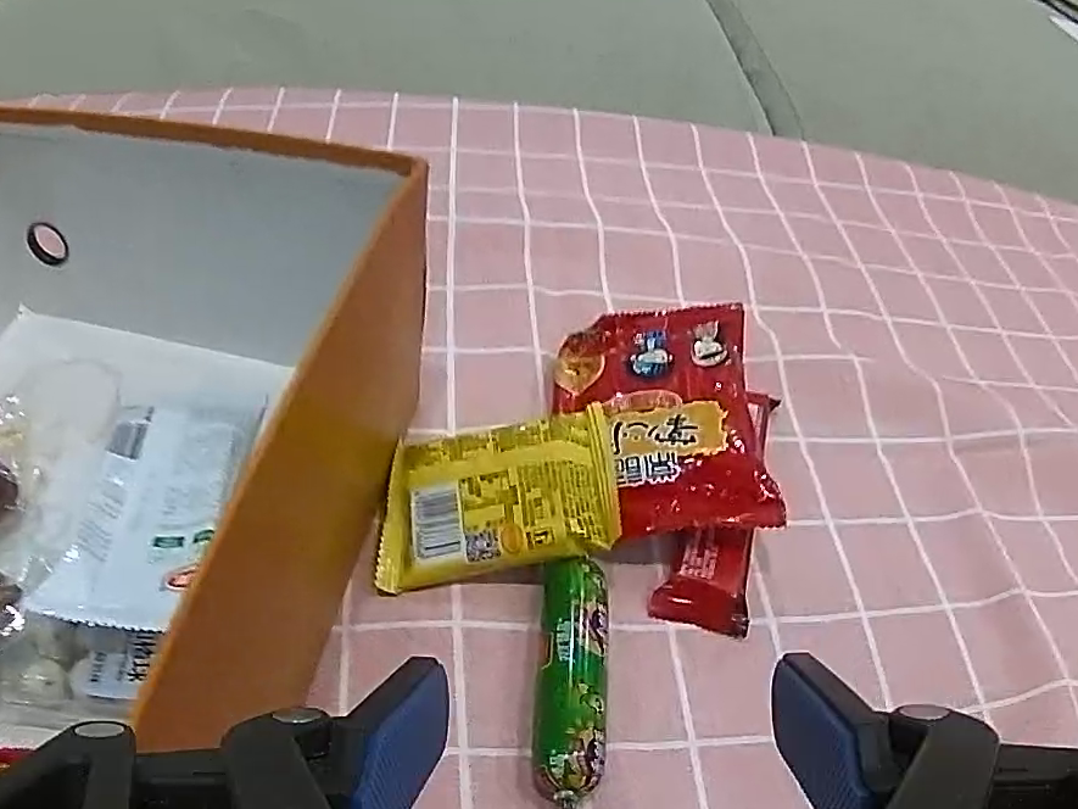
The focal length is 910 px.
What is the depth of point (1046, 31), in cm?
92.2
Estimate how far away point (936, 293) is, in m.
0.499
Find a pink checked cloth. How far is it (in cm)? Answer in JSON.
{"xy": [1061, 487], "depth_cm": 40.3}
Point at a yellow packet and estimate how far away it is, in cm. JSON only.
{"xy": [498, 498], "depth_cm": 32.1}
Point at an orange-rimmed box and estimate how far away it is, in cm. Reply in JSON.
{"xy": [269, 262], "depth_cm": 33.2}
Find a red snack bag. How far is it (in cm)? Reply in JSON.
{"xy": [668, 378], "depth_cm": 36.5}
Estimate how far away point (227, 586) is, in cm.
19.1
